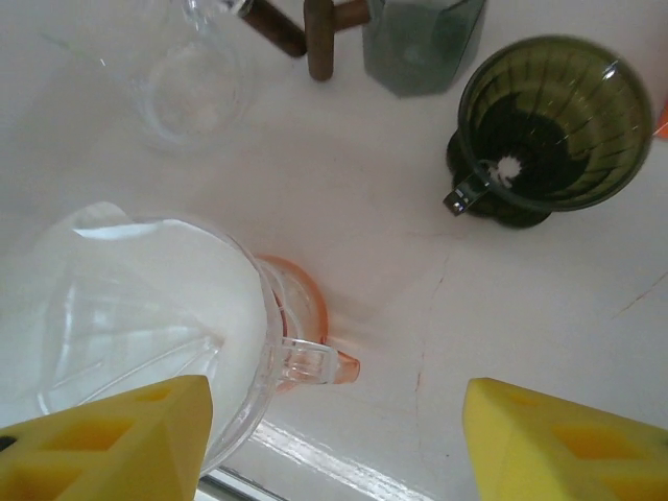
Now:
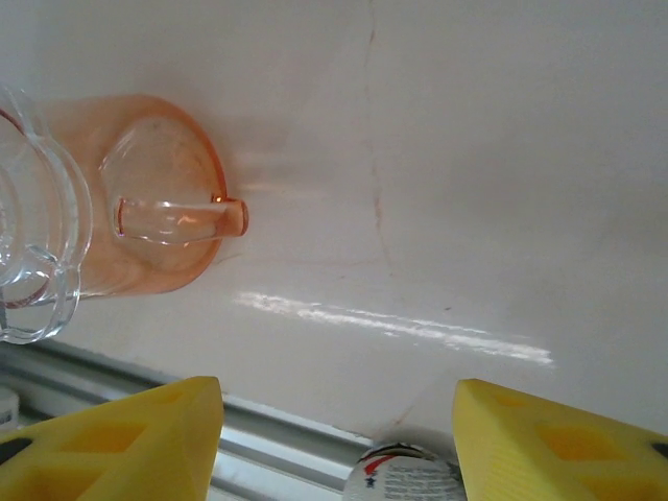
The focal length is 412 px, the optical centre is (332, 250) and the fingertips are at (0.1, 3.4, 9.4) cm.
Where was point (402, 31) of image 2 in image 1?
[459, 284]
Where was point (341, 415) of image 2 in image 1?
out of view
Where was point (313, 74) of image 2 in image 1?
[399, 287]
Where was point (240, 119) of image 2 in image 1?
[342, 294]
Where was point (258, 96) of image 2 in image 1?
[359, 285]
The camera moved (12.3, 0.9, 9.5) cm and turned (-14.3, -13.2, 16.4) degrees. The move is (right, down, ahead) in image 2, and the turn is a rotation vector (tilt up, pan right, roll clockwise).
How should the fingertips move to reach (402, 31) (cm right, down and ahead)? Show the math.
Match in image 1: (459, 284)
Lens distortion: small
Without the rotation = (459, 284) rotated by (14.3, 13.2, -16.4) degrees = (566, 122)
Shift in x = 566 - 402 = 164 px
Pixels from centre = 566 - 332 = 234 px
Depth = (focal length * move right - pixels from centre * move ahead) / shift = (412 * 12.3 - 234 * 9.5) / 164 = (5067.6 - 2223) / 164 = 2844.6 / 164 = 17.3 cm
Right of the camera = (x - centre x) * depth / focal length = (402 - 332) * 17.3 / 412 = 2.9 cm
Down from the camera = (y - centre y) * depth / focal length = (31 - 250) * 17.3 / 412 = -9.2 cm
From the fingertips = (right, down, depth) - fingertips = (2.9, -9.2, 17.3) - (0.1, 3.4, 9.4) = (2.8, -12.6, 7.9) cm
Would closing now pinch that exact spot? no
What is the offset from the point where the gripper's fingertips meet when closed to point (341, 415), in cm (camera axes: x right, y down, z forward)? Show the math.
Match in image 1: out of view, so can't triangulate
Depth by eye ≈ 21.6 cm
Right of the camera = (x - centre x) * depth / focal length = (341 - 332) * 21.6 / 412 = 0.5 cm
Down from the camera = (y - centre y) * depth / focal length = (415 - 250) * 21.6 / 412 = 8.7 cm
From the fingertips = (right, down, depth) - fingertips = (0.5, 8.7, 21.6) - (0.1, 3.4, 9.4) = (0.4, 5.3, 12.2) cm
Would closing now pinch that exact spot? no
